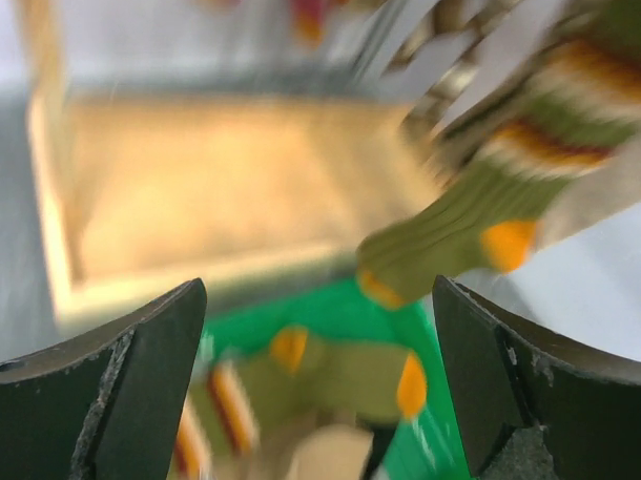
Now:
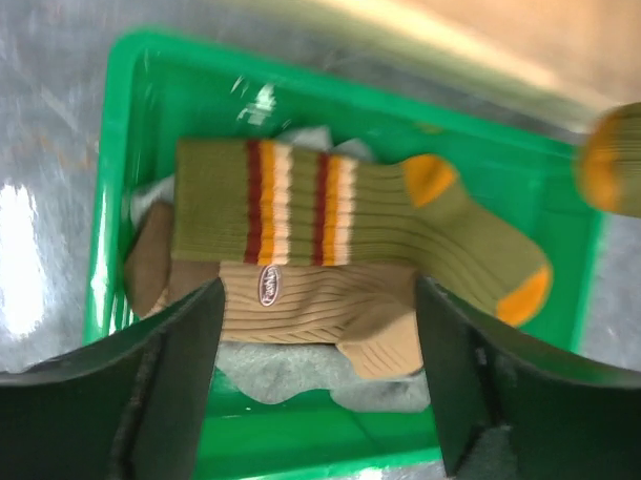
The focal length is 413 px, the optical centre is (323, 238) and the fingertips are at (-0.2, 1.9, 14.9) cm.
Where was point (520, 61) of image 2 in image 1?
[300, 248]
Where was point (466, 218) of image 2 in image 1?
[331, 358]
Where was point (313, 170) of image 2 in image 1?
[205, 393]
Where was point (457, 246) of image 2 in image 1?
[334, 380]
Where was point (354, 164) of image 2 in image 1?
[232, 370]
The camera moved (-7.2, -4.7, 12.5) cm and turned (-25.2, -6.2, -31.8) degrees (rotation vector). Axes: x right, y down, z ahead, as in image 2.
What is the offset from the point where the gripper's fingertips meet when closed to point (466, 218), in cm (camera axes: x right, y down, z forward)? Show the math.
Match in image 1: (331, 358)
Lens distortion: small
With the camera's turn undone = (331, 358) rotated by (25.2, 6.2, 31.8) degrees = (360, 180)
Shift in x = 360 - 466 = -106 px
Pixels from centre = 360 - 323 = 37 px
Depth = (focal length * move right - pixels from centre * move ahead) / shift = (413 * (-7.2) - 37 * 12.5) / (-106) = (-2973.6 - 462.5) / (-106) = -3436.1 / (-106) = 32.4 cm
Right of the camera = (x - centre x) * depth / focal length = (466 - 323) * 32.4 / 413 = 11.2 cm
Down from the camera = (y - centre y) * depth / focal length = (218 - 238) * 32.4 / 413 = -1.6 cm
Offset = (right, down, depth) - fingertips = (11.2, -1.6, 32.4) - (-0.2, 1.9, 14.9) = (11.4, -3.5, 17.5) cm
Would the fingertips close on that exact spot? no
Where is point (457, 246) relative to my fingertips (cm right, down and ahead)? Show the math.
Match in image 1: (334, 380)
Lens distortion: small
With the camera's turn undone = (334, 380) rotated by (25.2, 6.2, 31.8) degrees = (351, 199)
Shift in x = 351 - 457 = -106 px
Pixels from centre = 351 - 323 = 28 px
Depth = (focal length * move right - pixels from centre * move ahead) / shift = (413 * (-7.2) - 28 * 12.5) / (-106) = (-2973.6 - 350) / (-106) = -3323.6 / (-106) = 31.4 cm
Right of the camera = (x - centre x) * depth / focal length = (457 - 323) * 31.4 / 413 = 10.2 cm
Down from the camera = (y - centre y) * depth / focal length = (246 - 238) * 31.4 / 413 = 0.6 cm
Offset = (right, down, depth) - fingertips = (10.2, 0.6, 31.4) - (-0.2, 1.9, 14.9) = (10.4, -1.3, 16.5) cm
Would the fingertips close on that exact spot? no
